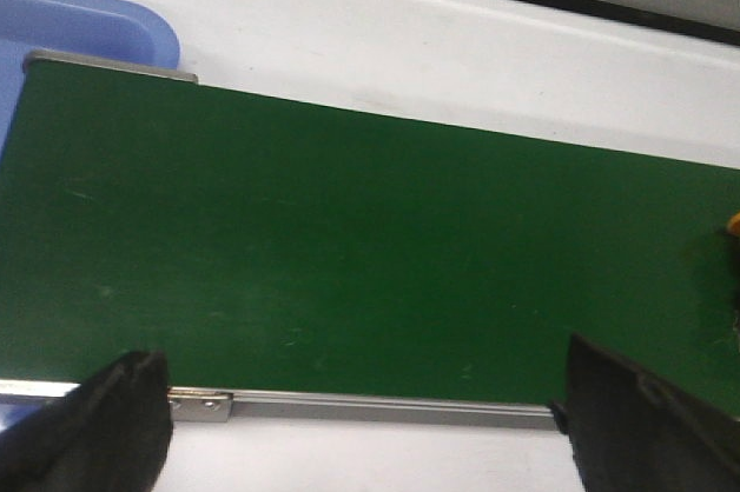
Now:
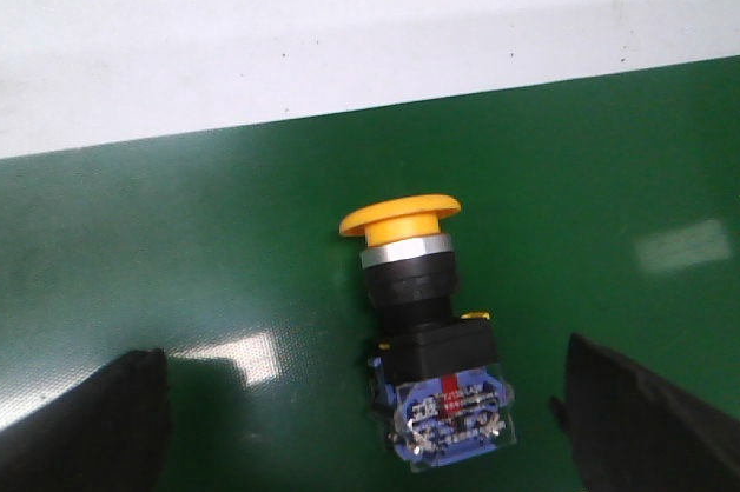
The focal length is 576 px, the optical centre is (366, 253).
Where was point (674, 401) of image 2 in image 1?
on the gripper
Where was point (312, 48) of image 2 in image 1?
[572, 131]
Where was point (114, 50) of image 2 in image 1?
[456, 104]
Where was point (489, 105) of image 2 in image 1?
[713, 172]
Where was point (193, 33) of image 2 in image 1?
[502, 106]
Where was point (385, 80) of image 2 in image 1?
hidden
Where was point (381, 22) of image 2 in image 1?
[618, 127]
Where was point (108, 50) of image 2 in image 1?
[453, 103]
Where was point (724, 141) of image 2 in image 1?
out of view
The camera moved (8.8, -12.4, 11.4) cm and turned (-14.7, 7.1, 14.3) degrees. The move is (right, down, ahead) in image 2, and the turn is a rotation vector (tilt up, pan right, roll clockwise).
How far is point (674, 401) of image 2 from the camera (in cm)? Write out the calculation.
Same point in image 1: it moves with the camera, so can't triangulate
Depth ≈ 7.6 cm
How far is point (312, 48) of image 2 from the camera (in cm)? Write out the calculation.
Same point in image 1: (572, 131)
Lens distortion: small
Corrected for the turn = (572, 131) rotated by (14.7, -7.1, -14.3) degrees = (454, -71)
Parallax in x = 454 - 312 = 142 px
Pixels from centre = 454 - 366 = 88 px
Depth = (focal length * move right - pixels from centre * move ahead) / parallax = (576 * 8.8 - 88 * 11.4) / 142 = (5068.8 - 1003.2) / 142 = 4065.6 / 142 = 28.6 cm
